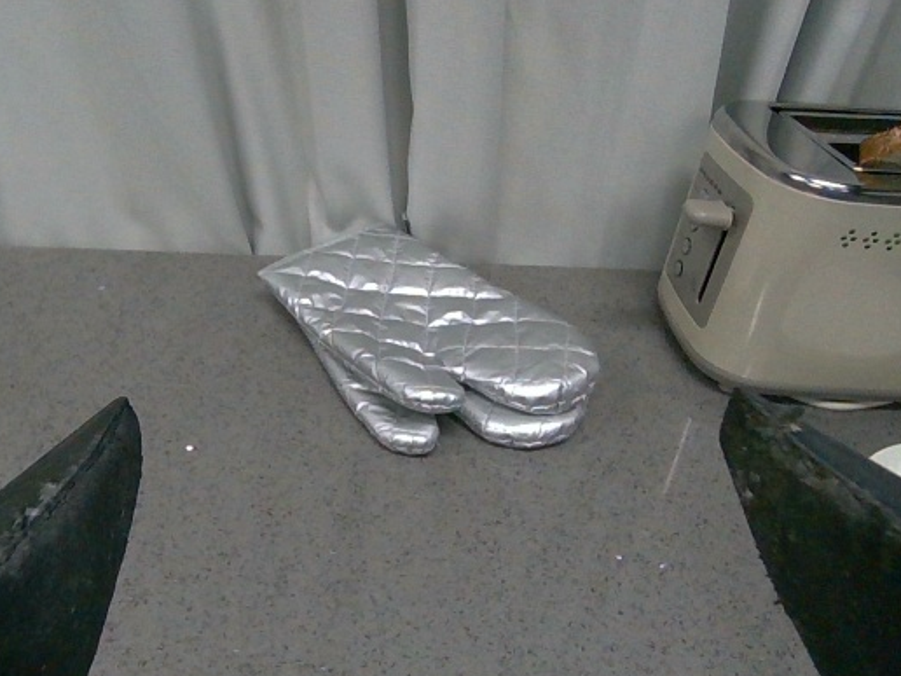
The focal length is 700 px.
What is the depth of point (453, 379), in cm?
47.9
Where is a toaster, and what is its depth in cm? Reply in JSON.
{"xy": [786, 289], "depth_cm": 46.6}
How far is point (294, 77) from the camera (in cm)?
60.0
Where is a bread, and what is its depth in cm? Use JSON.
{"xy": [891, 149], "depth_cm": 45.6}
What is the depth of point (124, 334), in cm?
57.7
